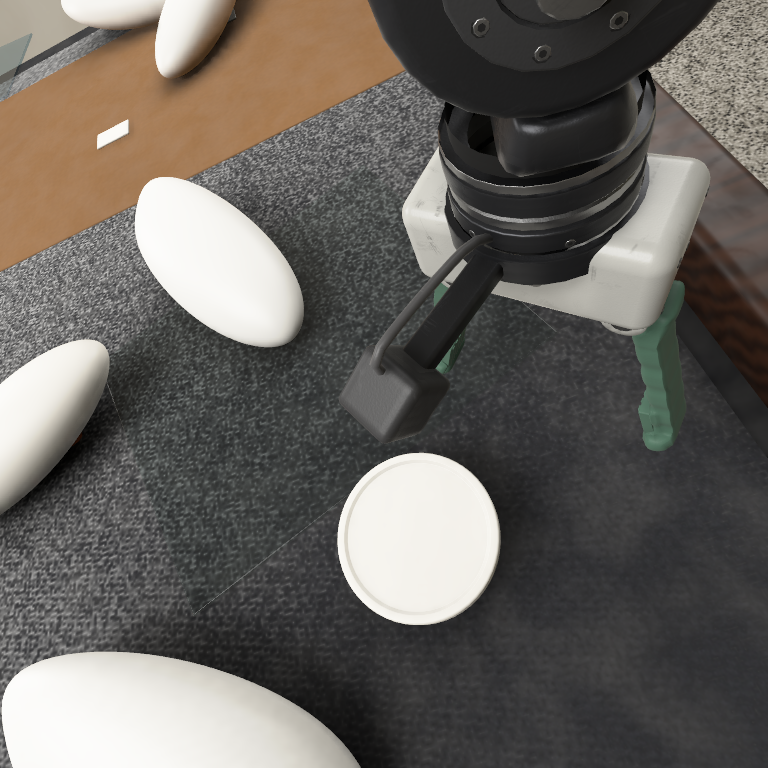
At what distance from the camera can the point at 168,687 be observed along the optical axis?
0.292 metres

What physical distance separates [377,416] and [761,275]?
28.8cm

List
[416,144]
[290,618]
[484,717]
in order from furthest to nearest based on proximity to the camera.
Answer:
[416,144] → [290,618] → [484,717]

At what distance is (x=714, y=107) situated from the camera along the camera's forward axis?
1.364 metres

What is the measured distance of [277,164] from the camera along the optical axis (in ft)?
1.925

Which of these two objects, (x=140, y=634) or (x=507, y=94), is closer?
(x=507, y=94)

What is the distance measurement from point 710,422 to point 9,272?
0.814m

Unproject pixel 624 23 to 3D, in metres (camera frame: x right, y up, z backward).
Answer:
(0.045, 0.068, -0.093)

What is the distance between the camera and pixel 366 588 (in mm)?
304

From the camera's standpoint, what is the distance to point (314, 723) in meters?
0.292

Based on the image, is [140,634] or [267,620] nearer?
[267,620]

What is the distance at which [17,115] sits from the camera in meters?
0.864

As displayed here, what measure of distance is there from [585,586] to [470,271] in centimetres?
23.9

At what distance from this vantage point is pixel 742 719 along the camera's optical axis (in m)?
0.263

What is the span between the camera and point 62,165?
739mm

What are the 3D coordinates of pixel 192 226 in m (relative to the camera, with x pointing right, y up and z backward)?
(-0.176, 0.145, -0.453)

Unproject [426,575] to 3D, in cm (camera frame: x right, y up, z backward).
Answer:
(2.6, -11.6, -29.7)

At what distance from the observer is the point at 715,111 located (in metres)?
1.357

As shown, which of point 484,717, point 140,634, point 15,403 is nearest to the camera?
point 484,717

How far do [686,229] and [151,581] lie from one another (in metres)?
0.432

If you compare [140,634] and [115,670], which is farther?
[140,634]

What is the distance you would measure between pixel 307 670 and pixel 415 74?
1.169ft

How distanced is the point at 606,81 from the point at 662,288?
0.077 meters
